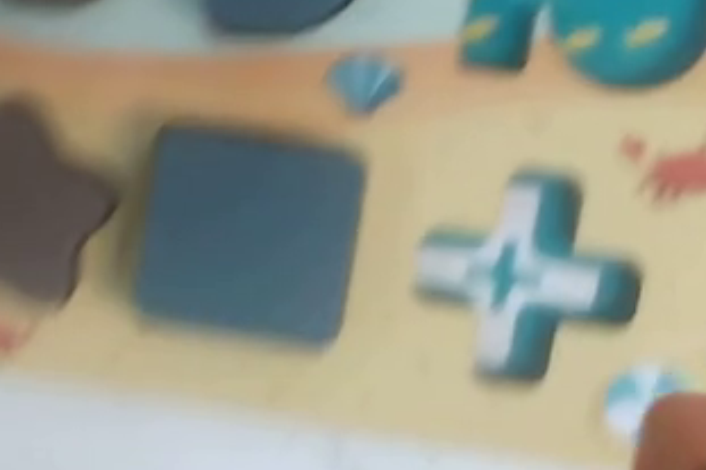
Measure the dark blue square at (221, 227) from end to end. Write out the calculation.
True size: about 3.3 cm
Edge pixels: (148, 216), (352, 249)
Size in the image = sqrt((352 - 148)^2 + (249 - 216)^2) = 207 px
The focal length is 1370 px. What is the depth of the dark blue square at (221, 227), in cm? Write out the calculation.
Depth = focal length * true size / size in the image = 1370 * 3.3 / 207 = 21.8 cm
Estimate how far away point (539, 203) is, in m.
0.222
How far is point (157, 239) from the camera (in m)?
0.219
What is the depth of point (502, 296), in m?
0.224
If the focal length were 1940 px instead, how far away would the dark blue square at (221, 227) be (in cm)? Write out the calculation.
Depth = focal length * true size / size in the image = 1940 * 3.3 / 207 = 30.9 cm
